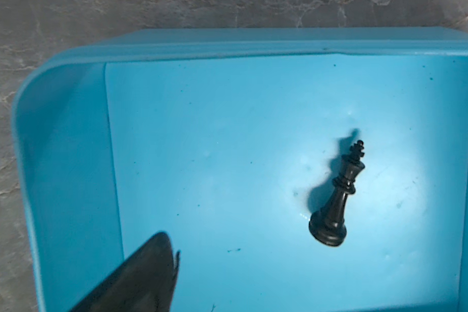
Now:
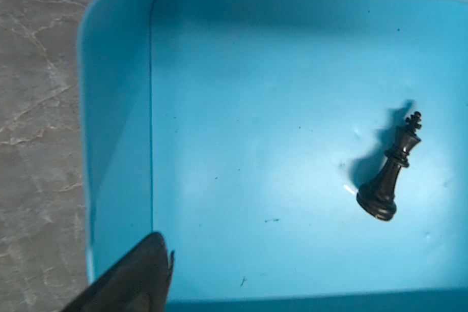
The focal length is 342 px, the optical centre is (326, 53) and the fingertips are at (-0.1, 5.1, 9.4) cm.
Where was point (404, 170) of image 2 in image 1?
[351, 196]
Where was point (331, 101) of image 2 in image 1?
[278, 136]
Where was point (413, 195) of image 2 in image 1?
[367, 218]
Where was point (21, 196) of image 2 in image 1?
[6, 242]
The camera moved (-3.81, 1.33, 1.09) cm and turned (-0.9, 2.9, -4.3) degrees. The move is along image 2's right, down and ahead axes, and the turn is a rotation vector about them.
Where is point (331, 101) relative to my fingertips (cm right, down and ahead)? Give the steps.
Same point in image 1: (278, 136)
Lens distortion: small
With the camera's turn undone = (278, 136) rotated by (0.9, -2.9, 4.3) degrees = (254, 127)
Shift in x = 254 - 331 = -77 px
Pixels from centre = 254 - 326 = -72 px
Depth = (focal length · move right - pixels from centre · move ahead) / shift = (342 · (-3.81) - (-72) · 1.09) / (-77) = (-1303.02 - (-78.48)) / (-77) = -1224.54 / (-77) = 15.9 cm
Right of the camera ≈ 0.2 cm
Down from the camera ≈ 2.0 cm
Offset = (right, down, depth) - fingertips = (0.2, 2.0, 15.9) - (-0.1, 5.1, 9.4) = (0.3, -3.1, 6.5) cm
Between the fingers? no
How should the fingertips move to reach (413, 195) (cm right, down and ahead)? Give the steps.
Same point in image 1: (367, 218)
Lens distortion: small
With the camera's turn undone = (367, 218) rotated by (0.9, -2.9, 4.3) degrees = (337, 213)
Shift in x = 337 - 413 = -76 px
Pixels from centre = 337 - 326 = 11 px
Depth = (focal length · move right - pixels from centre · move ahead) / shift = (342 · (-3.81) - 11 · 1.09) / (-76) = (-1303.02 - 11.99) / (-76) = -1315.01 / (-76) = 17.3 cm
Right of the camera ≈ 4.4 cm
Down from the camera ≈ 6.7 cm
Offset = (right, down, depth) - fingertips = (4.4, 6.7, 17.3) - (-0.1, 5.1, 9.4) = (4.5, 1.6, 7.9) cm
Between the fingers? no
